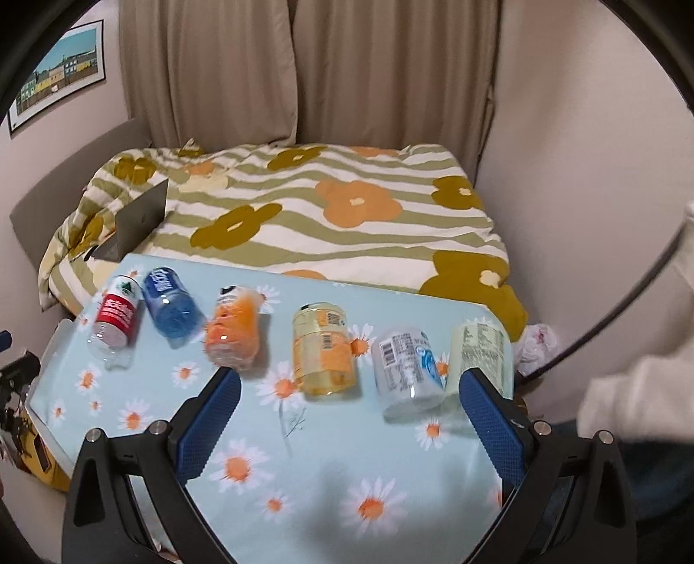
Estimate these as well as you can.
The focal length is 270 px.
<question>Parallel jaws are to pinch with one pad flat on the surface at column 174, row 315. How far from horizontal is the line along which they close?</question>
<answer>Approx. 6°.</answer>
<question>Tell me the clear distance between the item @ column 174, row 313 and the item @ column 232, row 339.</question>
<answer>Approx. 4.5 centimetres.</answer>
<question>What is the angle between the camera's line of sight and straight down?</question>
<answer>Approx. 43°.</answer>
